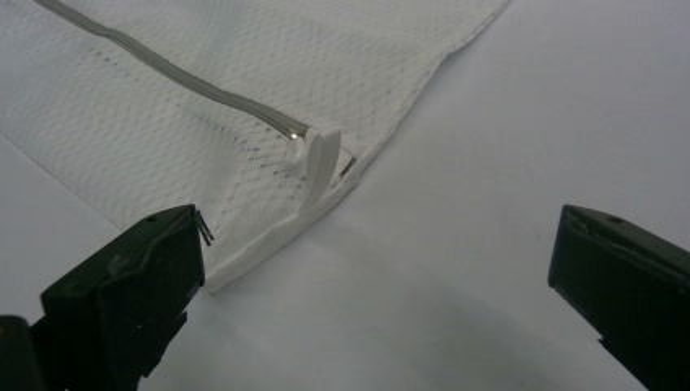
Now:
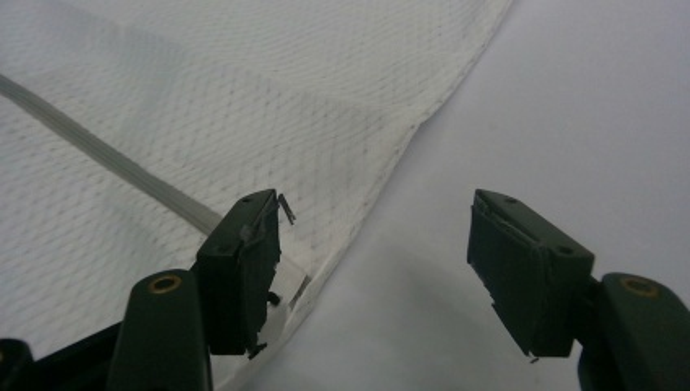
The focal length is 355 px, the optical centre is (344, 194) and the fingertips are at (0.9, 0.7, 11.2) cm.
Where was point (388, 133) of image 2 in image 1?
[421, 58]
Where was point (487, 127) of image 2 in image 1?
[505, 63]
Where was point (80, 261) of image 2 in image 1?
[167, 148]
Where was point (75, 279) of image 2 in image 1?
[164, 159]
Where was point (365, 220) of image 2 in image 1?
[401, 122]
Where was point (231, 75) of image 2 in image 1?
[289, 19]
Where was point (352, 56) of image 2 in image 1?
[390, 9]
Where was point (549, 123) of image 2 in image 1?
[559, 61]
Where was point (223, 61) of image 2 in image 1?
[282, 9]
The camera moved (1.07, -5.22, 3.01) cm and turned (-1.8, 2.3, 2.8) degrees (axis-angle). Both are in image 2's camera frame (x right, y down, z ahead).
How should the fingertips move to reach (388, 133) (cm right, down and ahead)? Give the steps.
Match in image 1: (421, 58)
Lens distortion: small
Without the rotation = (421, 58) rotated by (1.8, -2.3, -2.8) degrees = (400, 43)
Disparity in y = 43 - 133 = -90 px
Pixels from centre = 43 - 194 = -151 px
Depth = (focal length · move down - pixels from centre · move ahead) / disparity = (355 · (-5.22) - (-151) · 3.01) / (-90) = (-1853.1 - (-454.51)) / (-90) = -1398.59 / (-90) = 15.5 cm
Right of the camera = (x - centre x) · depth / focal length = (388 - 344) · 15.5 / 355 = 1.9 cm
Down from the camera = (y - centre y) · depth / focal length = (133 - 194) · 15.5 / 355 = -2.7 cm
From the fingertips = (right, down, depth) - fingertips = (1.9, -2.7, 15.5) - (0.9, 0.7, 11.2) = (1.0, -3.4, 4.3) cm
If I closed now, would that point be between the fingertips? no
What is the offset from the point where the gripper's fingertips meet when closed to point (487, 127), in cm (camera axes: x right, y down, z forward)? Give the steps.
Match in image 1: (505, 63)
Lens distortion: small
Without the rotation = (505, 63) rotated by (1.8, -2.3, -2.8) degrees = (483, 45)
Disparity in y = 45 - 127 = -82 px
Pixels from centre = 45 - 194 = -149 px
Depth = (focal length · move down - pixels from centre · move ahead) / disparity = (355 · (-5.22) - (-149) · 3.01) / (-82) = (-1853.1 - (-448.49)) / (-82) = -1404.61 / (-82) = 17.1 cm
Right of the camera = (x - centre x) · depth / focal length = (487 - 344) · 17.1 / 355 = 6.9 cm
Down from the camera = (y - centre y) · depth / focal length = (127 - 194) · 17.1 / 355 = -3.2 cm
From the fingertips = (right, down, depth) - fingertips = (6.9, -3.2, 17.1) - (0.9, 0.7, 11.2) = (6.0, -3.9, 5.9) cm
If I closed now, would that point be between the fingertips? no
